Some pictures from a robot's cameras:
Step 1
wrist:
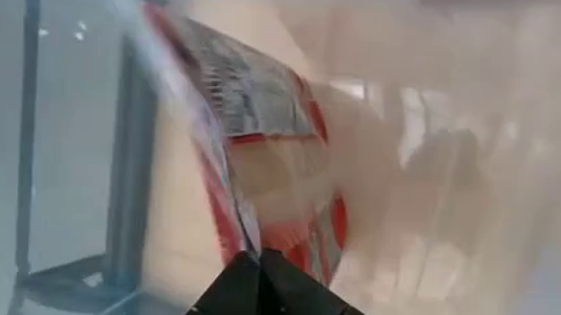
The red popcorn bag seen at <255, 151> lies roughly 1.2 inches from the fingertips.
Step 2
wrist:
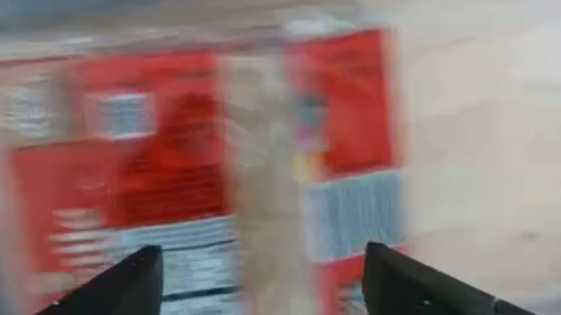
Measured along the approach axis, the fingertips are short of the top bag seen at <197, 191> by 2.5 inches.
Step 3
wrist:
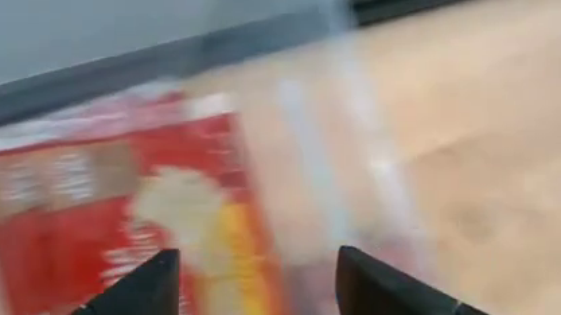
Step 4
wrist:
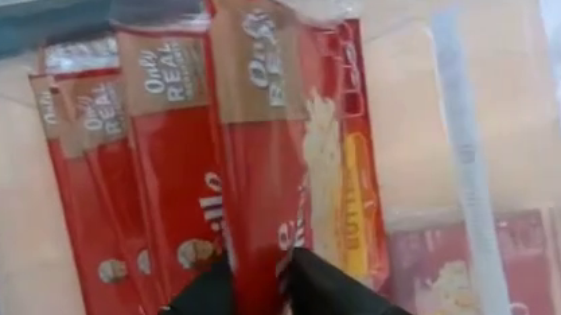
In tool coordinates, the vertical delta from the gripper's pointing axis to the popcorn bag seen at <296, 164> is 1.1 inches up.
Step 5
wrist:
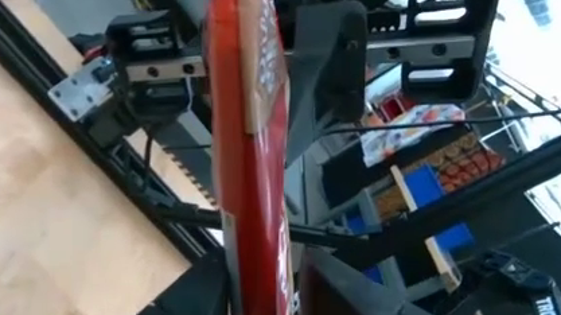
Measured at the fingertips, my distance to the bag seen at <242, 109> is 1.7 inches.
